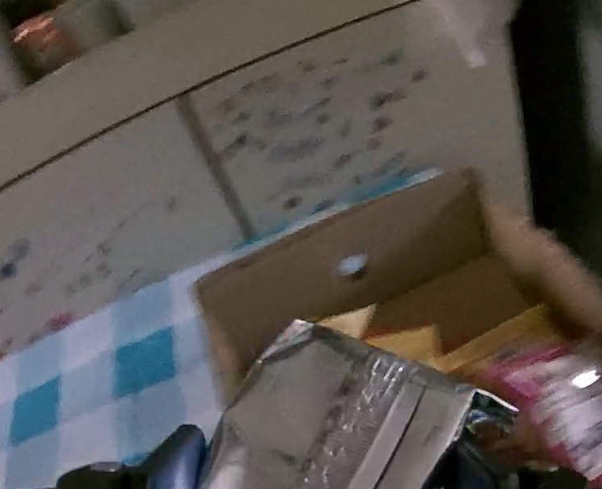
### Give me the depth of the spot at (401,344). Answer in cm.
29.7 centimetres

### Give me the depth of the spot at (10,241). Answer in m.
0.457 metres

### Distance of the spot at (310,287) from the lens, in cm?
37.7 centimetres

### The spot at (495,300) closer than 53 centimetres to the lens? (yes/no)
yes

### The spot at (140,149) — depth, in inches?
17.6 inches

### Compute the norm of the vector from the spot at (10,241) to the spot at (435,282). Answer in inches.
13.1 inches

